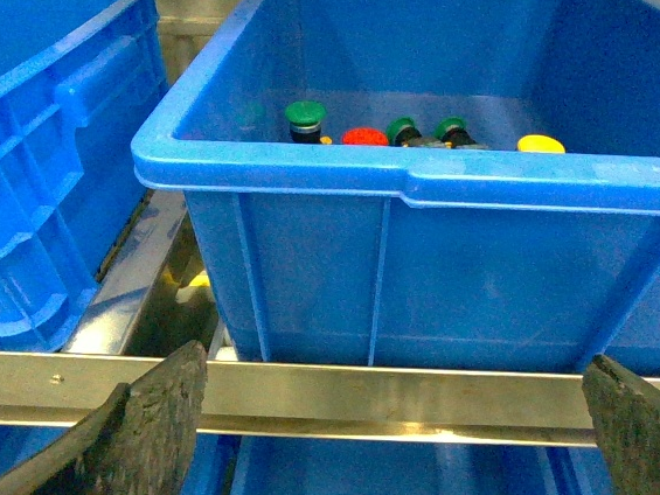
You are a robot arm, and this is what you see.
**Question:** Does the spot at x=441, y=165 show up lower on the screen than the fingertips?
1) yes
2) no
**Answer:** 2) no

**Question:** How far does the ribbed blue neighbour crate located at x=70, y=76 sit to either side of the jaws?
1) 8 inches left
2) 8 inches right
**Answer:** 1) 8 inches left

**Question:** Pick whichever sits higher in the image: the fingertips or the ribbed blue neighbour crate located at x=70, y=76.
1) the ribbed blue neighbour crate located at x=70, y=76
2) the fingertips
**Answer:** 1) the ribbed blue neighbour crate located at x=70, y=76

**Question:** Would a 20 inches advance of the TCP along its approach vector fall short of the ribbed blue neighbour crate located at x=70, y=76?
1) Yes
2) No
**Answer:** 2) No

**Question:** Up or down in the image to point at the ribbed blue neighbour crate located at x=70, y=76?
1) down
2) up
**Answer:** 2) up

